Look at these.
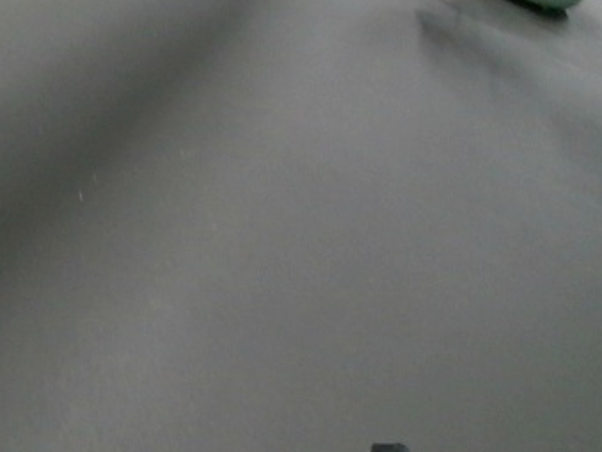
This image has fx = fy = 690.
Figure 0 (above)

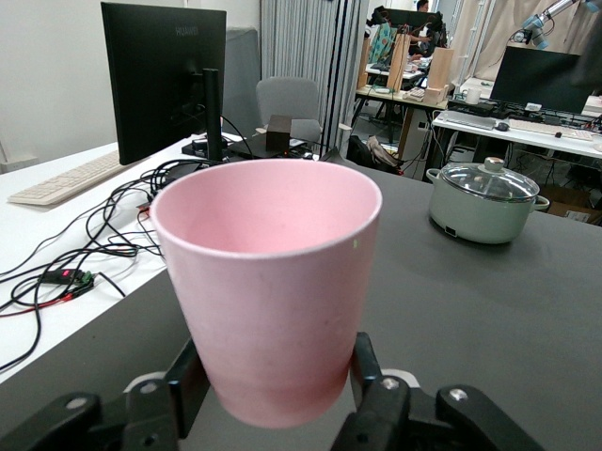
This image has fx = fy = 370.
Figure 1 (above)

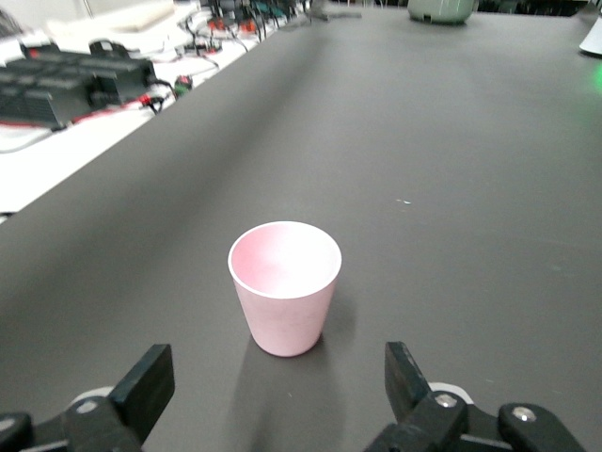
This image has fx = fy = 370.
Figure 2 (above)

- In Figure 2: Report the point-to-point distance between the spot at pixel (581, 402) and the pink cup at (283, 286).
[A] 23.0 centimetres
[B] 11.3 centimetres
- [A] 23.0 centimetres
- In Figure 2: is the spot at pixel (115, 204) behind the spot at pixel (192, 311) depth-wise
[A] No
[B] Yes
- [B] Yes
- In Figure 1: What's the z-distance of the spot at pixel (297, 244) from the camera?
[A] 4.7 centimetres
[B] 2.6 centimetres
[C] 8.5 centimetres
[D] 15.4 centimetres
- [D] 15.4 centimetres
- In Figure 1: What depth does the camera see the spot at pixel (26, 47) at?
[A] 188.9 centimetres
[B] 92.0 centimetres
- [A] 188.9 centimetres
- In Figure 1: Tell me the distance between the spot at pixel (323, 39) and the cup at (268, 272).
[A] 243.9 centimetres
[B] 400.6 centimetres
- [A] 243.9 centimetres
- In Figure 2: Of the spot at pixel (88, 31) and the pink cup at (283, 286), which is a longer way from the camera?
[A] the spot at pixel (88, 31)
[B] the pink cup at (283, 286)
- [A] the spot at pixel (88, 31)
